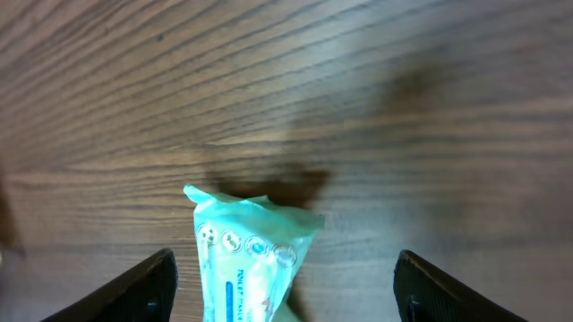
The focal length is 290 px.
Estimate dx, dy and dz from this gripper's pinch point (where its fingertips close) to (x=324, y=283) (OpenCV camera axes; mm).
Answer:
(28, 49, 100)

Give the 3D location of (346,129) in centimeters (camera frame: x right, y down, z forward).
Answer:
(3.3, -1.6, 15.6)

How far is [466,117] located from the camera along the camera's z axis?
13.8 cm

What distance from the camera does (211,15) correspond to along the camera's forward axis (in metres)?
0.157

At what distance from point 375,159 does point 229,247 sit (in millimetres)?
91

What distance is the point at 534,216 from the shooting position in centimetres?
14.3

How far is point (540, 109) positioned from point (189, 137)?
0.185 metres

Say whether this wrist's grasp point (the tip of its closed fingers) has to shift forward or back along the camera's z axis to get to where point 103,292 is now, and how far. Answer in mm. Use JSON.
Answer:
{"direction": "back", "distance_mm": 30}

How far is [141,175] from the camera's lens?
210mm

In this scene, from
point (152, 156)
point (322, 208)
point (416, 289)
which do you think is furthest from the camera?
point (152, 156)

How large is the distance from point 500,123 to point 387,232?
8.0 cm

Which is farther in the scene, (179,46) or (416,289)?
(179,46)

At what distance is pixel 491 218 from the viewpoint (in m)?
0.149

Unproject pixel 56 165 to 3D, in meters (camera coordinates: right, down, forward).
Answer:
(-0.184, 0.004, 0.234)

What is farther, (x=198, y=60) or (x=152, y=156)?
(x=152, y=156)

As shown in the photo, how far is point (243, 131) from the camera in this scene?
174 millimetres

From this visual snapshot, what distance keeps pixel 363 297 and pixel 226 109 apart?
148 millimetres

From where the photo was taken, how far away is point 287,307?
0.209 m

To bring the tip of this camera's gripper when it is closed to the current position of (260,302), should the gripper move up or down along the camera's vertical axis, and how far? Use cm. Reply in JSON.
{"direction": "down", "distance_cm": 4.3}

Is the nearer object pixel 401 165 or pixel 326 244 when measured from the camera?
pixel 401 165

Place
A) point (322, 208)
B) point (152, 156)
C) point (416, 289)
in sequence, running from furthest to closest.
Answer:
point (152, 156) > point (322, 208) > point (416, 289)

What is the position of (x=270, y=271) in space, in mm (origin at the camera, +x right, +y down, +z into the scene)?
(-7, 58, 149)

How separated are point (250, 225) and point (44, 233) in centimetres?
24.4

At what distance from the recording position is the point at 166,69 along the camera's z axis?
17.6cm

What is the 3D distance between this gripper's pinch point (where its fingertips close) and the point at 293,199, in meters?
0.086

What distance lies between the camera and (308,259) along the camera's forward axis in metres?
0.192
